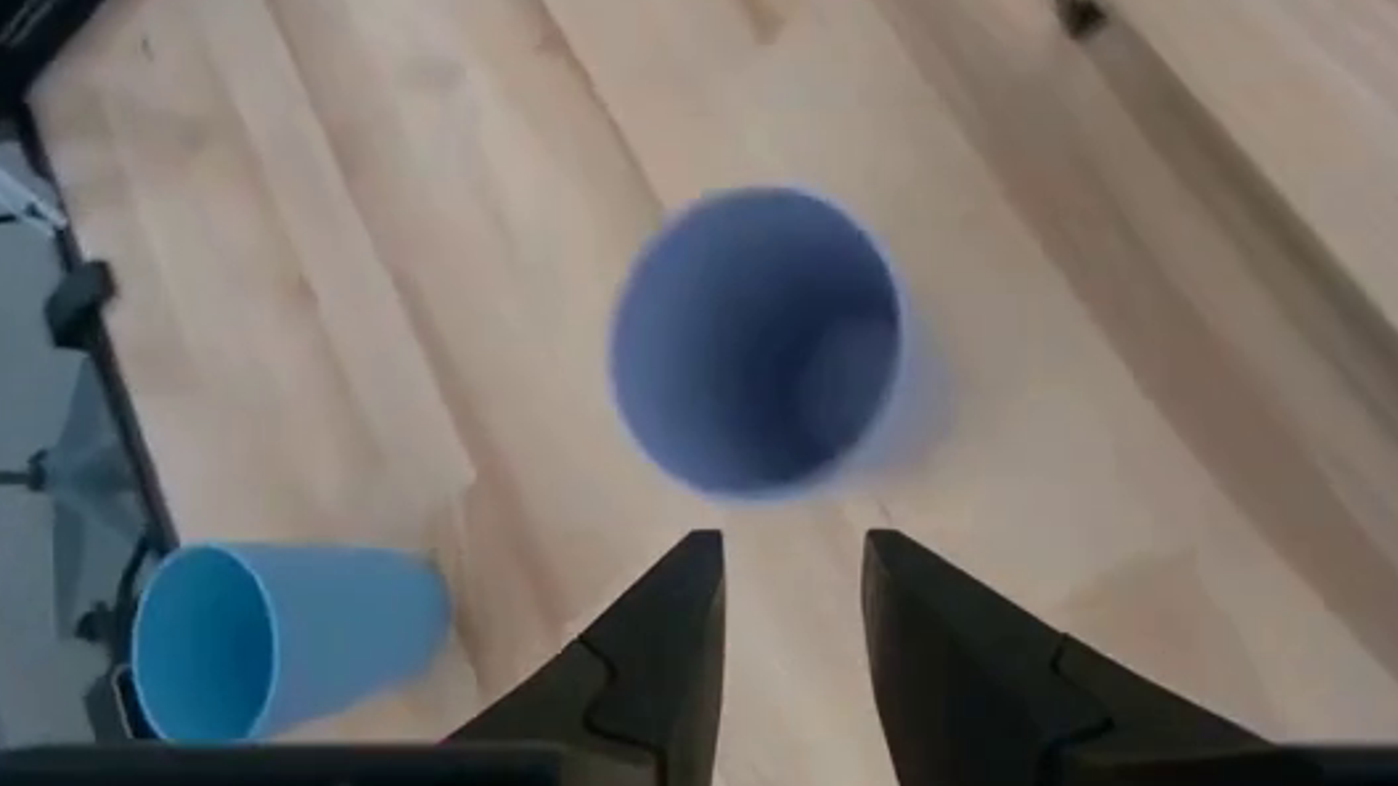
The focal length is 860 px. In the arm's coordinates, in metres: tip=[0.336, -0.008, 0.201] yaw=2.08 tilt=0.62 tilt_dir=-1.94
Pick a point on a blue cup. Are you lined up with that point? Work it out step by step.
Blue cup: pixel (281, 631)
Where the gripper would land, going straight down: (1007, 529)
Offset right in the picture: about -0.230 m
Offset up in the picture: about -0.034 m
Picture right, in the arm's axes = (cos(yaw), sin(yaw)) = (cos(2.08), sin(2.08)) = (-0.487, 0.873)
Picture up, in the arm's axes = (-sin(yaw), cos(yaw)) = (-0.873, -0.487)
Move = offset right * picture right + offset up * picture up = -0.230 * (-0.487, 0.873) + (-0.034) * (-0.873, -0.487) = (0.142, -0.184) m
Goal = tip + move = (0.336, -0.008) + (0.142, -0.184) = (0.478, -0.192) m
Distance to move = sqrt(0.142^2 + (-0.184)^2) = 0.232 m
Lined up (within 0.02 m)? 0.232 >= 0.02, so no
